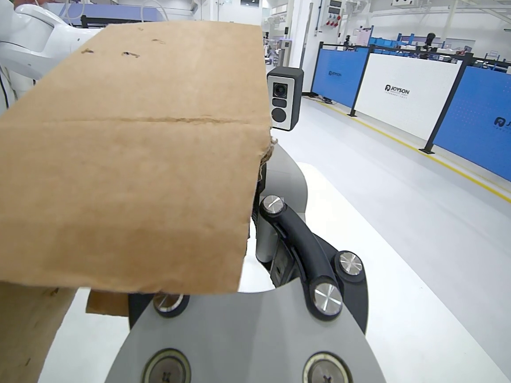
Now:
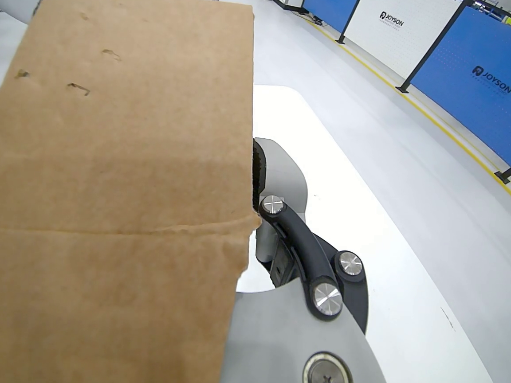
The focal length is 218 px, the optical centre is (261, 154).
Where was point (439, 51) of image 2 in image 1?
[453, 110]
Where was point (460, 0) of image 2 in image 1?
[460, 62]
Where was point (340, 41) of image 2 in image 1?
[352, 114]
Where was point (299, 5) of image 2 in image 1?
[308, 90]
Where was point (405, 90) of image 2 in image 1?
[430, 151]
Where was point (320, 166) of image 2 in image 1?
[345, 245]
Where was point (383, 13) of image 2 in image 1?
[388, 85]
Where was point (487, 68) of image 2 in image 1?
[509, 118]
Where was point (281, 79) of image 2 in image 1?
[300, 154]
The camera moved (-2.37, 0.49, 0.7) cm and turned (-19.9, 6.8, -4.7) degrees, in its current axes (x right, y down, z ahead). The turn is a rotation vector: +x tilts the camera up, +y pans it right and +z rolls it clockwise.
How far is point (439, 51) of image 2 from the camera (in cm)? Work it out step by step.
In image 1: (453, 110)
Lens distortion: too large to triangulate
Estimated depth: about 218.9 cm
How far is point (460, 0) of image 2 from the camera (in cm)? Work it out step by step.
In image 1: (460, 62)
Lens distortion: too large to triangulate
Estimated depth: about 193.3 cm
